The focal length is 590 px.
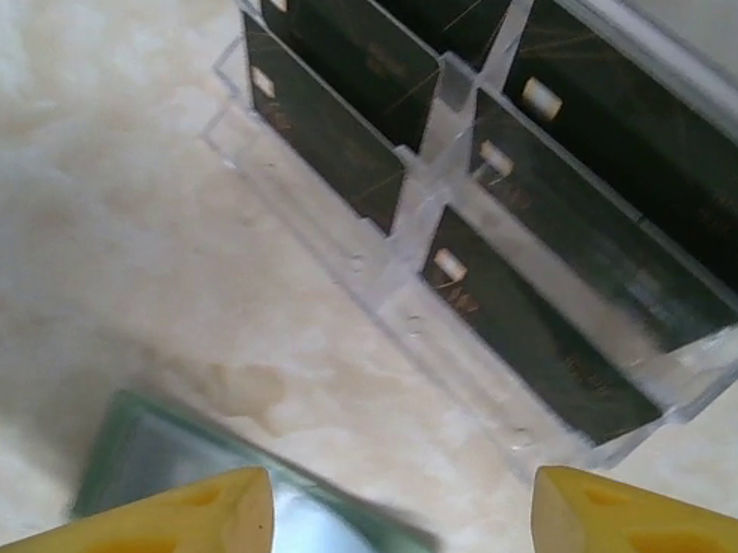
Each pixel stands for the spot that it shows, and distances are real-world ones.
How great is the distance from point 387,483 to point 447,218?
0.388ft

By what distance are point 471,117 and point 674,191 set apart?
2.38 inches

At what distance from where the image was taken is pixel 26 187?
313mm

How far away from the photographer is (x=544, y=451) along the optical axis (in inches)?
8.92

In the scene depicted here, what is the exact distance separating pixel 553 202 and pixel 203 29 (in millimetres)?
212

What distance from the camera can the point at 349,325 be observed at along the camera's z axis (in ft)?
0.837

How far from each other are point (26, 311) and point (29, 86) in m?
0.121

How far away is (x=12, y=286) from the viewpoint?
12.12 inches

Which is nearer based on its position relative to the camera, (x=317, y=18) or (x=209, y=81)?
(x=317, y=18)

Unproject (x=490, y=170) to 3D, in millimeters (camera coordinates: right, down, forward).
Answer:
(38, -33, 183)

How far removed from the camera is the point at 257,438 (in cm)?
26.1

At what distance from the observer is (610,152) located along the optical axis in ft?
0.472

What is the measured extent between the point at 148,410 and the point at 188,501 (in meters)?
0.212

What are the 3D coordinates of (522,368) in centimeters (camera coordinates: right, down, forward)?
(5.3, 3.2, 20.1)

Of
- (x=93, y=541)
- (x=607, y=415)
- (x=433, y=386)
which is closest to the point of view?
(x=93, y=541)

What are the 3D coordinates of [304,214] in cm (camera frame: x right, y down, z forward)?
(-2.9, -2.8, 26.7)

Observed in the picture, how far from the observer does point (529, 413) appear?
23.0 cm

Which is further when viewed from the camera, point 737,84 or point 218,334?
point 218,334

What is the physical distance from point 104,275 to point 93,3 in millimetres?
146

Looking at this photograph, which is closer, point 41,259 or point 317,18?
point 317,18

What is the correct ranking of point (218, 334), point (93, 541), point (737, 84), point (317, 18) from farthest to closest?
point (218, 334) → point (317, 18) → point (737, 84) → point (93, 541)

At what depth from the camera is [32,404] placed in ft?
0.970

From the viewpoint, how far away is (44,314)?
30.0 centimetres
